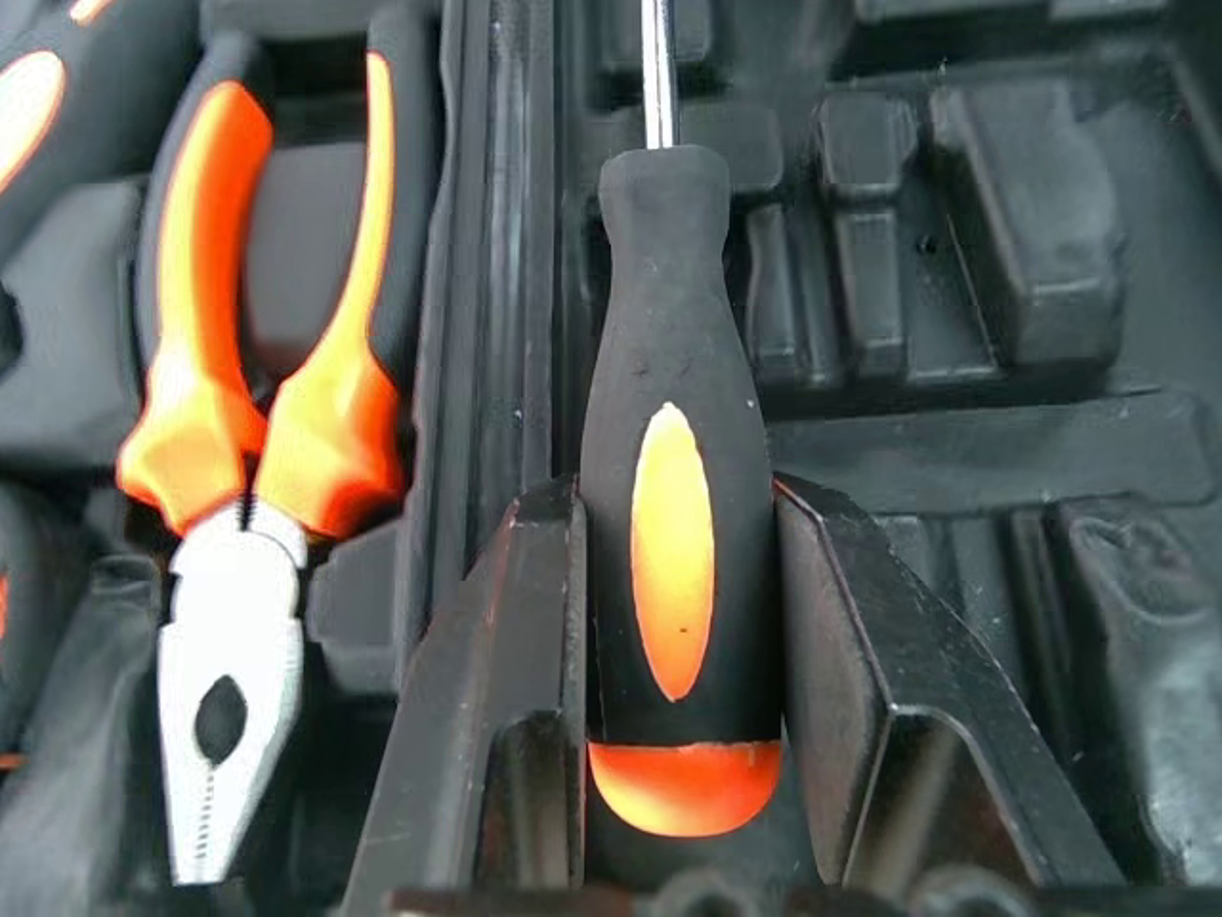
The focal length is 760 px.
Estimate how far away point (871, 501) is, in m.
0.117
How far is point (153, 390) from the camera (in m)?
0.115
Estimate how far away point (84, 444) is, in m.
0.120
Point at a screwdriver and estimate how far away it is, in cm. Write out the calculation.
Pixel: (671, 480)
Edges: (584, 421), (760, 415)
Size in pixels = √((760 - 584)² + (421 - 415)²) = 176 px
Actual size ≈ 1.9 cm
Depth = focal length · actual size / size in pixels = 760 · 1.9 / 176 = 8.2 cm
